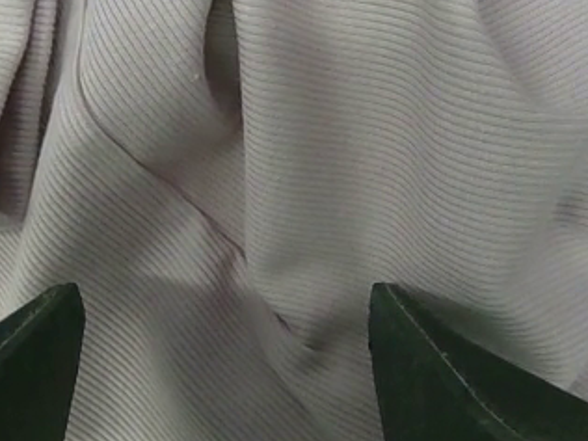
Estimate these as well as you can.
* **the surface at <566, 207> depth (from camera) (centimeters):** 14
* **sensor-to-surface at <294, 397> distance (centimeters):** 15
* **the surface at <155, 274> z-depth (centimeters):** 16
